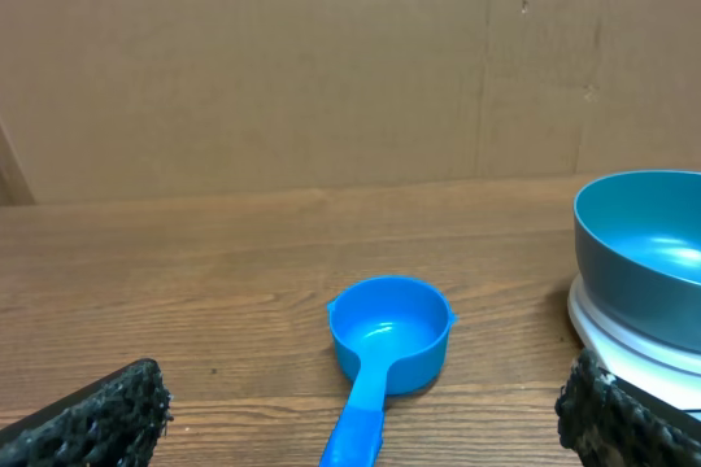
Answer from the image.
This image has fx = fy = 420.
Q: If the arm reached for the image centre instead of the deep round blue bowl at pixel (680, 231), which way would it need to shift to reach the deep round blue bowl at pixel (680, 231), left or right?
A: Right.
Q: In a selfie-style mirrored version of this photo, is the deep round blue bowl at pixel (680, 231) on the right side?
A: No.
